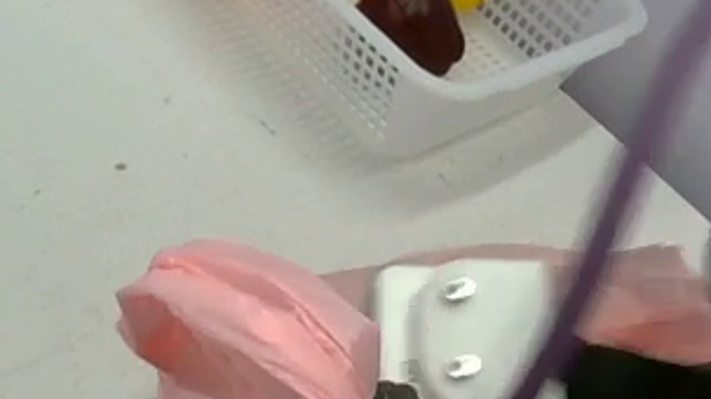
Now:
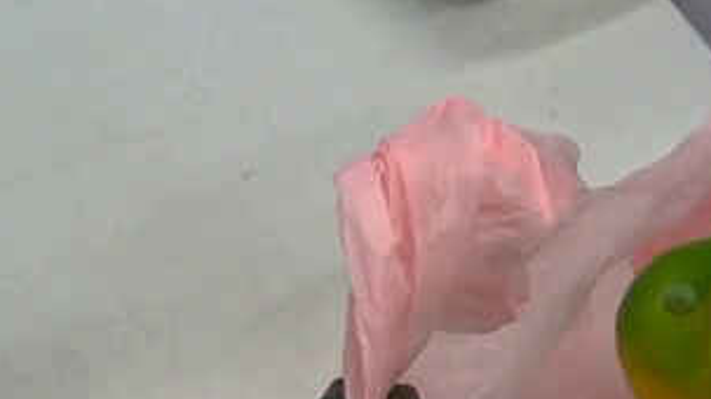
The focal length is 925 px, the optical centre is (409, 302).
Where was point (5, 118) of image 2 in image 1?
[7, 315]
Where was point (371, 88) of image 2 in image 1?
[335, 245]
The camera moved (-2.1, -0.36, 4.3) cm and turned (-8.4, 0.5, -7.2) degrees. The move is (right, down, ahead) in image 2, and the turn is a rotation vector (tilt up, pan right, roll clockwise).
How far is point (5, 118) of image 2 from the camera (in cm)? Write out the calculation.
Same point in image 1: (7, 315)
Lens distortion: small
Without the rotation = (7, 315) rotated by (8.4, -0.5, 7.2) degrees = (2, 127)
Shift in y = 127 − 118 = 9 px, too small to triangulate
Estimated depth ≈ 44.1 cm
